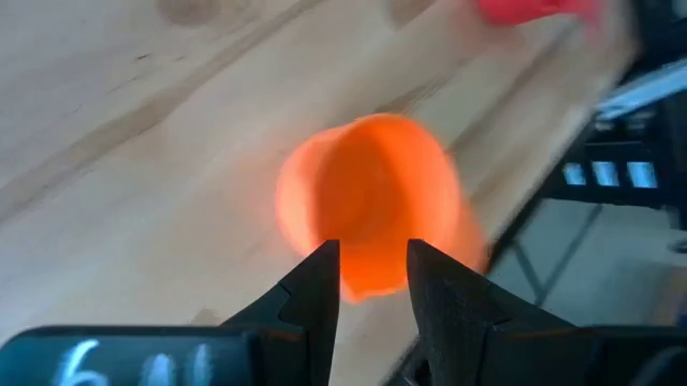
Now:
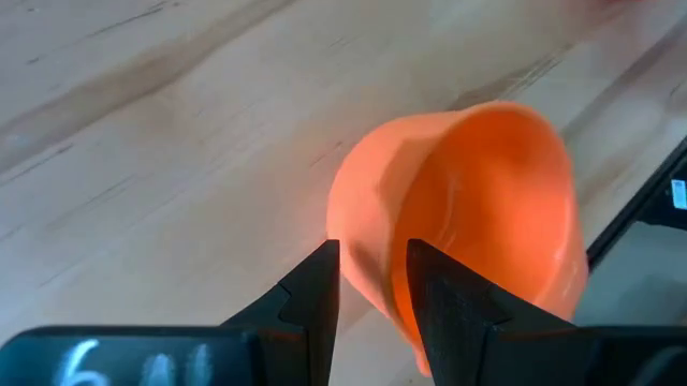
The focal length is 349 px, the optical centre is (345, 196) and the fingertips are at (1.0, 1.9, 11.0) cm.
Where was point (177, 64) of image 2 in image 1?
[167, 105]
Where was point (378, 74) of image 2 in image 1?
[311, 97]
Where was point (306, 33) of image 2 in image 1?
[258, 72]
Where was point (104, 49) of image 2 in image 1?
[114, 102]
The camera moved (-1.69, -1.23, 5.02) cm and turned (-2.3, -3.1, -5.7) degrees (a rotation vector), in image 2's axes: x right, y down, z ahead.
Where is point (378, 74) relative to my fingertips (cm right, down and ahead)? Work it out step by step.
In image 1: (311, 97)
Lens distortion: small
Corrected for the turn = (311, 97) rotated by (2.3, 3.1, 5.7) degrees = (340, 80)
Shift in x = 340 - 378 = -38 px
Pixels from centre = 340 - 345 = -5 px
Depth = (focal length × move right - pixels from centre × move ahead) / shift = (349 × (-1.69) - (-5) × 5.02) / (-38) = (-589.81 - (-25.1)) / (-38) = -564.71 / (-38) = 14.9 cm
Right of the camera = (x - centre x) × depth / focal length = (378 - 345) × 14.9 / 349 = 1.4 cm
Down from the camera = (y - centre y) × depth / focal length = (74 - 196) × 14.9 / 349 = -5.2 cm
From the fingertips = (right, down, depth) - fingertips = (1.4, -5.2, 14.9) - (1.0, 1.9, 11.0) = (0.4, -7.1, 3.9) cm
Between the fingers? no
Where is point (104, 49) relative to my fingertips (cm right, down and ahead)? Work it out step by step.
In image 1: (114, 102)
Lens distortion: small
Corrected for the turn = (114, 102) rotated by (2.3, 3.1, 5.7) degrees = (148, 69)
Shift in x = 148 - 104 = 44 px
Pixels from centre = 148 - 345 = -197 px
Depth = (focal length × move right - pixels from centre × move ahead) / shift = (349 × (-1.69) - (-197) × 5.02) / 44 = (-589.81 - (-988.94)) / 44 = 399.13 / 44 = 9.1 cm
Right of the camera ≈ -6.4 cm
Down from the camera ≈ -3.9 cm
From the fingertips = (right, down, depth) - fingertips = (-6.4, -3.9, 9.1) - (1.0, 1.9, 11.0) = (-7.4, -5.8, -1.9) cm
Between the fingers? no
